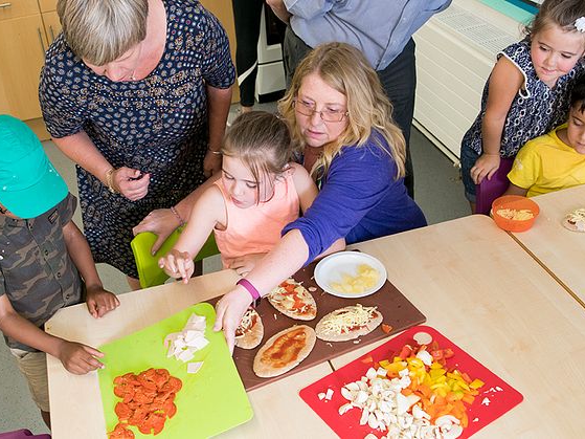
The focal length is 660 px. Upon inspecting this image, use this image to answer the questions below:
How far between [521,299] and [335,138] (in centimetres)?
59

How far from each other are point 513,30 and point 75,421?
7.61 ft

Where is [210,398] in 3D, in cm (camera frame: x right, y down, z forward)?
(-15, 34, 126)

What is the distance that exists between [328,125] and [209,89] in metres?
0.43

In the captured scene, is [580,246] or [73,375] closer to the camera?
[73,375]

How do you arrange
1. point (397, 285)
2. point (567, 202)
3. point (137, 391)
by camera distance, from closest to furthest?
point (137, 391) < point (397, 285) < point (567, 202)

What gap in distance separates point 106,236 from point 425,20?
1251 millimetres

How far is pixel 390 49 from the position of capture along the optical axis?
82.9 inches

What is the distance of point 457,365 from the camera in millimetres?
1331

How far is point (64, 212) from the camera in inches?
65.4

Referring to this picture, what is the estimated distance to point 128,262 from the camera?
6.90 feet

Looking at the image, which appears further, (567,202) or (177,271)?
(567,202)

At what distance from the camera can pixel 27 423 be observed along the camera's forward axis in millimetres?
2158

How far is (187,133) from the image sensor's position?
187 centimetres

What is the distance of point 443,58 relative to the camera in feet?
10.1

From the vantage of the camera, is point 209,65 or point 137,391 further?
point 209,65

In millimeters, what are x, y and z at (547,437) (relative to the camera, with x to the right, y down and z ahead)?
(468, 399, 1185)

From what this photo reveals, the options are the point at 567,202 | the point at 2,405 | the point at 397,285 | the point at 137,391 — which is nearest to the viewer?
the point at 137,391

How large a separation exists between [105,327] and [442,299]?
0.75m

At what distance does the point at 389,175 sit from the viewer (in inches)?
64.9

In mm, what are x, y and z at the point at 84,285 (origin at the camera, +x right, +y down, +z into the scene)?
(-554, 176, 1789)

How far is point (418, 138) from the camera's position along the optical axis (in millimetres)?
3534

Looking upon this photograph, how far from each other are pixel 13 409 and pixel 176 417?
1.23 metres
